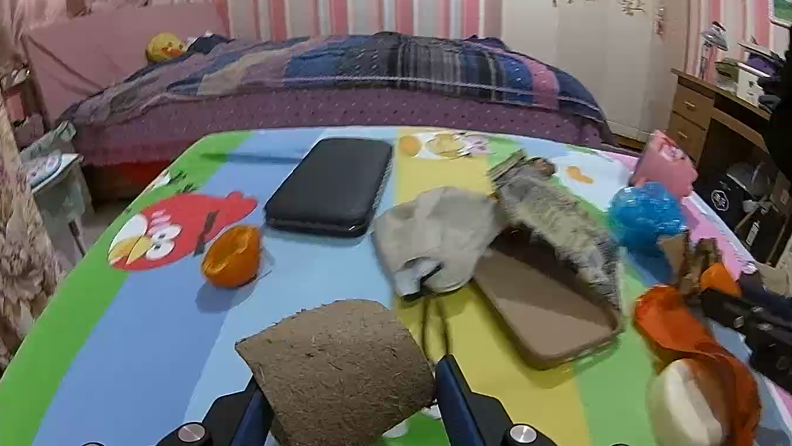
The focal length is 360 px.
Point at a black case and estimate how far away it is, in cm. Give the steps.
Pixel: (331, 195)
Edges: (285, 180), (381, 191)
Apparent span = √((381 - 285)² + (191 - 180)²) = 97 px
Actual span ≈ 8.1 cm
Depth = focal length × actual span / apparent span = 360 × 8.1 / 97 = 30.1 cm
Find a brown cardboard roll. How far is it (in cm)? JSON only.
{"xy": [341, 372], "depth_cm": 10.6}
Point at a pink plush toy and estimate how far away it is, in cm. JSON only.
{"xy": [655, 163], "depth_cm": 27.5}
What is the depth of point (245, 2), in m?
2.34
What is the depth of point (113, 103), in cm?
109.6
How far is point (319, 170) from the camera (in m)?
0.31
